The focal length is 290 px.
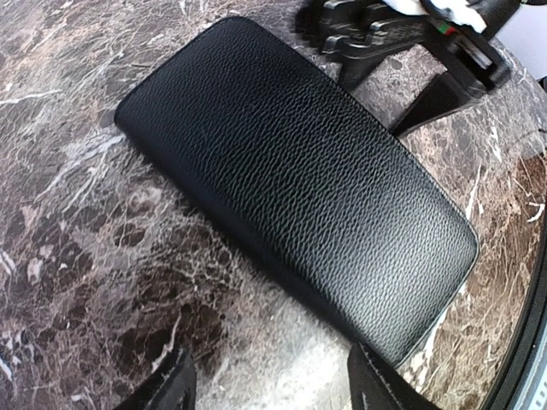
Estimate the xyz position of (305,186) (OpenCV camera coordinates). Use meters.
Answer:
(0.019, -0.010, 0.142)

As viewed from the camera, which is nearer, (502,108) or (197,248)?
(197,248)

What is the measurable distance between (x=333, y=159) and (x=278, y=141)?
3.0 cm

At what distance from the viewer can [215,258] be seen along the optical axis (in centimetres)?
16.3

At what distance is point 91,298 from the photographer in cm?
14.4

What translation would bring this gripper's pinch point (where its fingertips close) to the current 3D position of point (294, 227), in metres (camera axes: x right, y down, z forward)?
(0.011, -0.044, 0.046)

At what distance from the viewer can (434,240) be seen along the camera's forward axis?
0.471 ft

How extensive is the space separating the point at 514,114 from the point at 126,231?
42.6 cm

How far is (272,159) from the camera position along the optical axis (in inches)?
5.61

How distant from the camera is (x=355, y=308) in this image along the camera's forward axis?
135mm

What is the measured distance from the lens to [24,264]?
13.9cm

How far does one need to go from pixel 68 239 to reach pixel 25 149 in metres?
0.081

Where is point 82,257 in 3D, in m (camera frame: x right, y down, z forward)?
(-0.109, 0.030, 0.149)

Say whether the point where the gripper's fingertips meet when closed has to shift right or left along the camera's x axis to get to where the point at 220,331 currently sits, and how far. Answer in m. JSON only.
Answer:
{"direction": "left", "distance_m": 0.028}

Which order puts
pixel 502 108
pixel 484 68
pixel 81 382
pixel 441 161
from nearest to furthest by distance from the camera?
pixel 484 68
pixel 81 382
pixel 441 161
pixel 502 108

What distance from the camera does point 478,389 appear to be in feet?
0.536

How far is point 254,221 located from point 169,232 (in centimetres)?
5.6

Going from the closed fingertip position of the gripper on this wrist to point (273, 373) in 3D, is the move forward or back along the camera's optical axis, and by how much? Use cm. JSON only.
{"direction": "forward", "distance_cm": 5.7}

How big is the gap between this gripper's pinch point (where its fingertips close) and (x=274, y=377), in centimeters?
7.2

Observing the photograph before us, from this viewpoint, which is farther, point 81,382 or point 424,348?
point 424,348

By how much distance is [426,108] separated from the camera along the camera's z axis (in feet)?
0.469

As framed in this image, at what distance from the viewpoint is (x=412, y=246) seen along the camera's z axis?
0.466ft

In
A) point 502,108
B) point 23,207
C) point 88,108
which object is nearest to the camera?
point 23,207

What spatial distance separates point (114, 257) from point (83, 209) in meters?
0.037

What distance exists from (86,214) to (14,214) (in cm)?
6.0

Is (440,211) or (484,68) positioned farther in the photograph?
(440,211)

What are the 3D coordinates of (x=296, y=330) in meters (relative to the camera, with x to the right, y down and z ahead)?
(0.017, 0.072, 0.159)
